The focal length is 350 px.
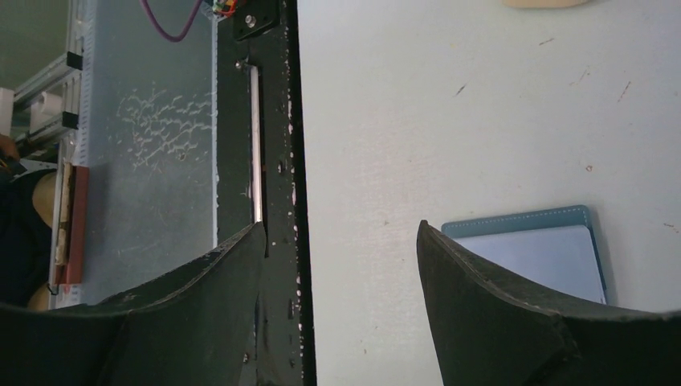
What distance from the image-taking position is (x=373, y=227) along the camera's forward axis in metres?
0.33

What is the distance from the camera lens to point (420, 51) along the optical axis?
0.32 metres

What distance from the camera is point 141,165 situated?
52.7 cm

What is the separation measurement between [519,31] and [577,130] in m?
0.10

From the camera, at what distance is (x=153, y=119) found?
0.53 metres

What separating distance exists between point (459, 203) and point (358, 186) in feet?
0.32

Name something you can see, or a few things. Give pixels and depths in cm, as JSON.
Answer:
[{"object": "black mounting rail", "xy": [273, 121], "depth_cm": 40.3}]

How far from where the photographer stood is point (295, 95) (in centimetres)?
39.7

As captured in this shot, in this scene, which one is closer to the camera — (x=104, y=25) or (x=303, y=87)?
(x=303, y=87)

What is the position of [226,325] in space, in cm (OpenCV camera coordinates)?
(-3.4, 3.8, 9.9)

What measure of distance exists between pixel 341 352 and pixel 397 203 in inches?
5.95

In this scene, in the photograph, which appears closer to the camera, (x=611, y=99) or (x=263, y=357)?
(x=611, y=99)

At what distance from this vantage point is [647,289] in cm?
22.2

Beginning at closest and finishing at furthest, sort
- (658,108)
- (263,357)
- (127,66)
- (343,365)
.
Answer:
(658,108), (343,365), (263,357), (127,66)

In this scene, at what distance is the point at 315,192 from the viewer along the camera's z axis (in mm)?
364

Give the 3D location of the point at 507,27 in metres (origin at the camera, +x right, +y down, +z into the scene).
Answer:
(0.136, -0.137, 0.286)

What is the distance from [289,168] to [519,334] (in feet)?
1.10

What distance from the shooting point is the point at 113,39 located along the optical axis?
2.049 feet
